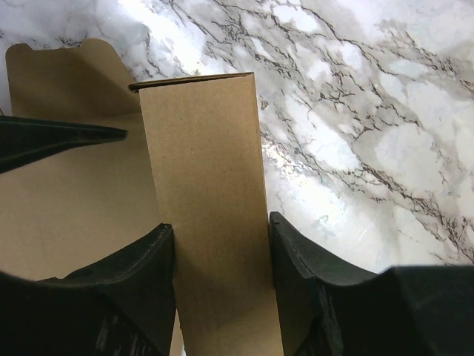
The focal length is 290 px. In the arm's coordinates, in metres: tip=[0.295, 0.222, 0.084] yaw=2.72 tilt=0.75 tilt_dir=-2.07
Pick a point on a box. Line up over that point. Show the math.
Box: pixel (187, 170)
Going straight down, the gripper lands at: (227, 218)
Error right in the picture ≈ -0.016 m
Error up in the picture ≈ 0.028 m
Picture right, in the arm's axes = (cos(yaw), sin(yaw)) = (cos(2.72), sin(2.72)) = (-0.912, 0.409)
Picture up, in the arm's axes = (-sin(yaw), cos(yaw)) = (-0.409, -0.912)
Move = error right × picture right + error up × picture up = -0.016 × (-0.912, 0.409) + 0.028 × (-0.409, -0.912) = (0.003, -0.032) m
New position = tip + move = (0.295, 0.222) + (0.003, -0.032) = (0.298, 0.190) m
Length of the move = √(0.003² + (-0.032)²) = 0.032 m
Lined up to begin with (within 0.02 m)? 0.032 ≥ 0.02, so no
